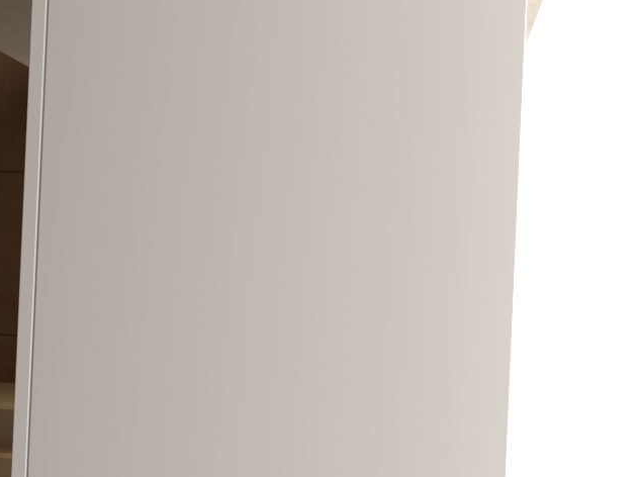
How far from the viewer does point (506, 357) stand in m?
1.03

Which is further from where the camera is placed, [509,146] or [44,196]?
[44,196]

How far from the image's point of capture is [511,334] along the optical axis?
103cm

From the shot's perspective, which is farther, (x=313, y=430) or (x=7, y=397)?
(x=7, y=397)

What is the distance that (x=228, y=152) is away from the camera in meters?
1.09

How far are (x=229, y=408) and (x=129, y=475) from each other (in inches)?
5.8

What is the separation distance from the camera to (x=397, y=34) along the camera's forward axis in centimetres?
107

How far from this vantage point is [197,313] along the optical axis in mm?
1077

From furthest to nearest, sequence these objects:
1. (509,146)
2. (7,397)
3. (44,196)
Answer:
(7,397) > (44,196) > (509,146)

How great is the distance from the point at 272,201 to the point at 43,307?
31 cm

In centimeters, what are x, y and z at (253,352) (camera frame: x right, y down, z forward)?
(-8, 14, 107)

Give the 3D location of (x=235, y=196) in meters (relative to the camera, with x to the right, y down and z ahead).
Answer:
(-0.10, -0.05, 1.08)

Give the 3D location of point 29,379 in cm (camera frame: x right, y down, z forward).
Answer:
(-36, 17, 110)

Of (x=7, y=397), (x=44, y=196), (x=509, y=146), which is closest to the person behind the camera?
(x=509, y=146)

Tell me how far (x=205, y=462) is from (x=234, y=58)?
487mm

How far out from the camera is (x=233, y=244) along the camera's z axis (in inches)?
42.4

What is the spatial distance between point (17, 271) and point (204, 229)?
4553 mm

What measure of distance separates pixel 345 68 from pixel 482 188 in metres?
0.22

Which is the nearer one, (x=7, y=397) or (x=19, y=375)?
(x=19, y=375)

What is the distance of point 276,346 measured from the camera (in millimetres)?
1062

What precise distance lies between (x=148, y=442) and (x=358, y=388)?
0.87ft

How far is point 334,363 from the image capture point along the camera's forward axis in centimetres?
105

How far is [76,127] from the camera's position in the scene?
3.64ft
